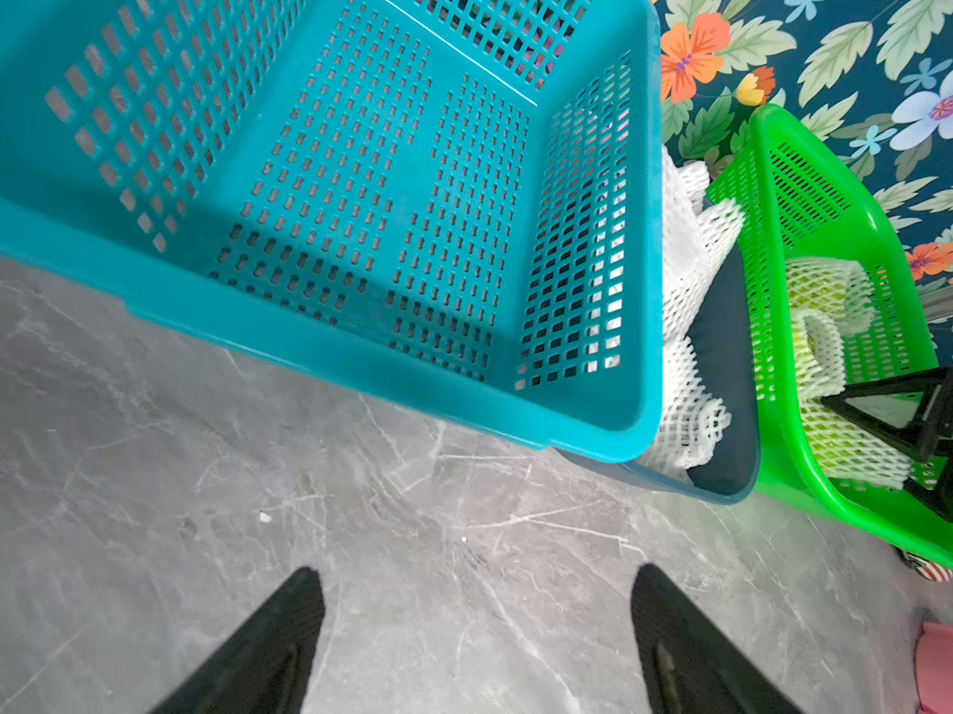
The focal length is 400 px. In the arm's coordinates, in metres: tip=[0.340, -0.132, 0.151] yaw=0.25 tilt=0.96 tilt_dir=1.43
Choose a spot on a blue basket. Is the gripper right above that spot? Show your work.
Blue basket: pixel (315, 345)
Spot straight below the gripper: (360, 558)
Offset right in the image ≈ -0.044 m
Offset up in the image ≈ 0.062 m
Image right, in the arm's axes = (cos(yaw), sin(yaw)) = (cos(0.25), sin(0.25)) = (0.969, 0.247)
Image up, in the arm's axes = (-sin(yaw), cos(yaw)) = (-0.247, 0.969)
Move = offset right × image right + offset up × image up = -0.044 × (0.969, 0.247) + 0.062 × (-0.247, 0.969) = (-0.058, 0.049) m
Goal = tip + move = (0.340, -0.132) + (-0.058, 0.049) = (0.282, -0.083) m
Distance to move = √((-0.058)² + 0.049²) = 0.076 m
Lined up (within 0.02 m)? 0.076 ≥ 0.02, so no
